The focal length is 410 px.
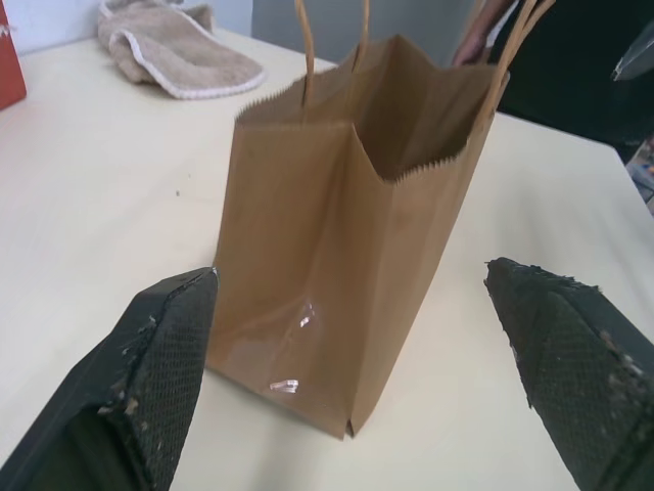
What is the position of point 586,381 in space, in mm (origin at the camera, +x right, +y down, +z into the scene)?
(43, 22, 66)

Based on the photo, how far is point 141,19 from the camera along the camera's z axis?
1.637 ft

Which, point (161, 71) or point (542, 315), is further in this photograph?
point (161, 71)

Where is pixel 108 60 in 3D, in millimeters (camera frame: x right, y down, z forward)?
(-277, -239, 507)

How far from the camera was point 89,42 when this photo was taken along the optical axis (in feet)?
1.76

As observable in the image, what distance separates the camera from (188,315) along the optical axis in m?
0.08

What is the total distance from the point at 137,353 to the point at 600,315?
7.7 cm

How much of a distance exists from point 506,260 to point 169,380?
80 mm

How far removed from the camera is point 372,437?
22.4cm

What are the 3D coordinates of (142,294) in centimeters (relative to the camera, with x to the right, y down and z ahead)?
(-3.6, 0.9, 7.9)

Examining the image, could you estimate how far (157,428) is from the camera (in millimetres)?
66

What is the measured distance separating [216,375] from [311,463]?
7.0cm

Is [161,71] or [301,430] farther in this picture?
[161,71]

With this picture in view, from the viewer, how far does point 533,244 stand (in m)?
0.39

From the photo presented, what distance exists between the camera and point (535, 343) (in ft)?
0.27

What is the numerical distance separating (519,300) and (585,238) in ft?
1.29

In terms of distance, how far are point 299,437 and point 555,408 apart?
168 mm

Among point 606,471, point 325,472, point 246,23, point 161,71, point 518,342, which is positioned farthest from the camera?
point 246,23

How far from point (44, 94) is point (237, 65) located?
235mm

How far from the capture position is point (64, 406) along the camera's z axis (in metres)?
0.06

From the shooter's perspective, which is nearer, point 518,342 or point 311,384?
point 518,342

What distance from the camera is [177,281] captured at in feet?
0.28

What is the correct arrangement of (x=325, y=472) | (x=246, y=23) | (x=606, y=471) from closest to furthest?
1. (x=606, y=471)
2. (x=325, y=472)
3. (x=246, y=23)
